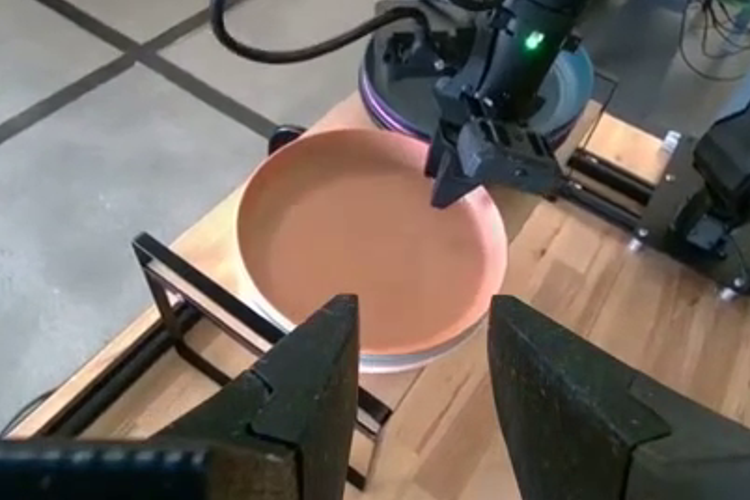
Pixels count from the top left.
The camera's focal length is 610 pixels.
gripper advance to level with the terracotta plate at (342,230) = 310 mm.
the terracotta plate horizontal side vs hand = Left.
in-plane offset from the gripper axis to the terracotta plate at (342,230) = Left 36 mm; down 102 mm.
